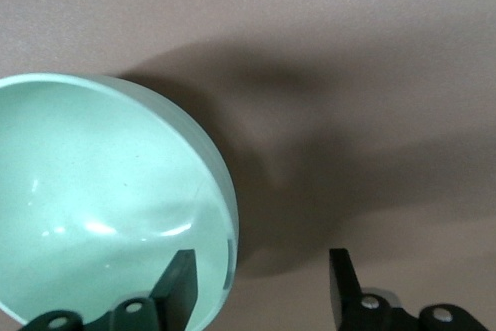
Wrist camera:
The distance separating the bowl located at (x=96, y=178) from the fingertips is 113 millimetres.
